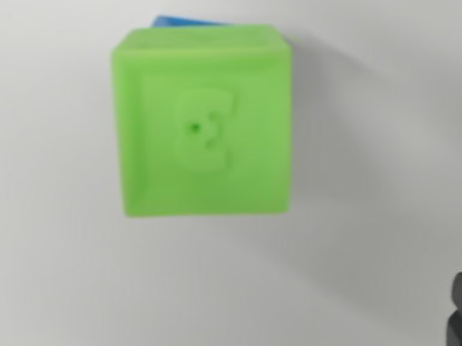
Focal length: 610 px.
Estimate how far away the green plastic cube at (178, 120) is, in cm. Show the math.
Actual span ≈ 5.4 cm
Edges: (117, 122), (289, 118)
Span in the image = √((289 − 117)² + (122 − 118)²) = 172 px
Distance from the camera = focal length × actual span ÷ span in the image = 610 × 5.4 ÷ 172 = 19.2 cm
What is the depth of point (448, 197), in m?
0.305
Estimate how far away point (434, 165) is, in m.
0.300
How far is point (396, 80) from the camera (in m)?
0.288
